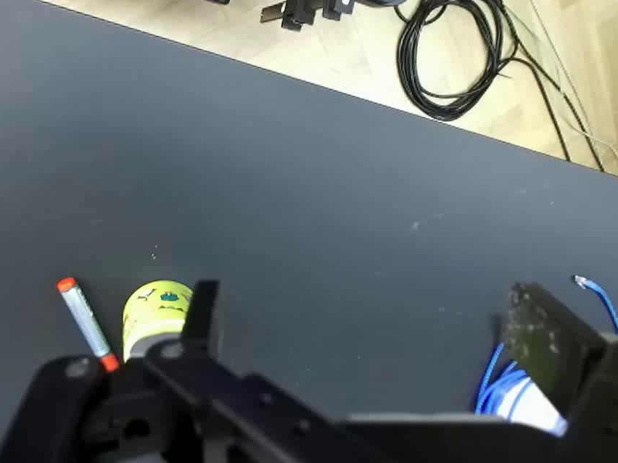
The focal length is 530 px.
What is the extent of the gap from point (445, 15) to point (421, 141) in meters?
0.949

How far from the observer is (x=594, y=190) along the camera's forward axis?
2.385ft

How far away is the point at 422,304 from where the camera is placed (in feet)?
2.263

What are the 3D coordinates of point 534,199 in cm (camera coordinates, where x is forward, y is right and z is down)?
(69.7, 28.2, -4.0)

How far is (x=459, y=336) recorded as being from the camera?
727 millimetres

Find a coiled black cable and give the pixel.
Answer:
(409, 59)

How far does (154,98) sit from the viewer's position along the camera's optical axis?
1.646 ft

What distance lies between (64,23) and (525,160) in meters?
0.534

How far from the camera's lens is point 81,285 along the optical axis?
1.736ft

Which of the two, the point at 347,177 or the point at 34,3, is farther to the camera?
the point at 347,177

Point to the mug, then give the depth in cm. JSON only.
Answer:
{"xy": [152, 303], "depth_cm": 50.7}

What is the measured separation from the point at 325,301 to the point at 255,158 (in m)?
0.196

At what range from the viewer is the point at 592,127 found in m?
1.703

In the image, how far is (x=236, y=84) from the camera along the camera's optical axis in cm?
52.4

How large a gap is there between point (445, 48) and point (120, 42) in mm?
1149

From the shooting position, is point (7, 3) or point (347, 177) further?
point (347, 177)

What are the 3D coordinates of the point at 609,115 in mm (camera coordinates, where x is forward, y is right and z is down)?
(1712, 914, -354)

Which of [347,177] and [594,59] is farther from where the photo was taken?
[594,59]

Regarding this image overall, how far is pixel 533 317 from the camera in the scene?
15.0 centimetres
